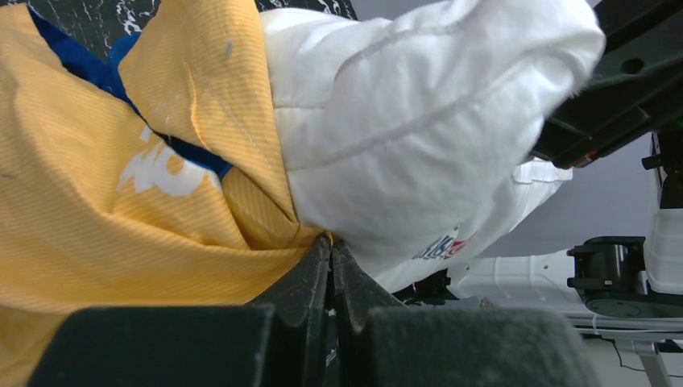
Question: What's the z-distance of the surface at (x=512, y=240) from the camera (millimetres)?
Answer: Estimated at 840 millimetres.

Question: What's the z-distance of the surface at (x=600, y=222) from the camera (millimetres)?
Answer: Estimated at 694 millimetres.

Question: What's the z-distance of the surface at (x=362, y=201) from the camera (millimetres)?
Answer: Estimated at 131 millimetres.

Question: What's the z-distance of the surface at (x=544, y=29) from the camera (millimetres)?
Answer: Estimated at 110 millimetres.

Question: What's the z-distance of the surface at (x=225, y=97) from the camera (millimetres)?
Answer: Estimated at 129 millimetres.

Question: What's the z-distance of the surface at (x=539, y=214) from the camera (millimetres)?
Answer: Estimated at 775 millimetres.

